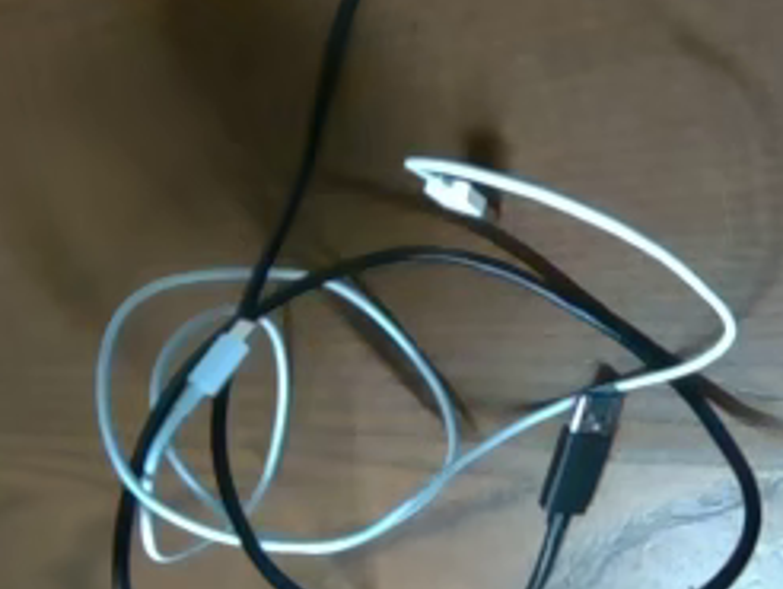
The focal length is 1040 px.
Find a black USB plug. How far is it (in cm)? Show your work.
Location: (593, 425)
Edges: (561, 514), (602, 391)
Span in the image = √((602 − 561)² + (514 − 391)²) = 130 px
Real span ≈ 4.1 cm
Distance from the camera = focal length × real span / span in the image = 1040 × 4.1 / 130 = 32.8 cm
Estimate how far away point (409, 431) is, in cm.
34.1
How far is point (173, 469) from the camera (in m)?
0.38
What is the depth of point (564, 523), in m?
0.33
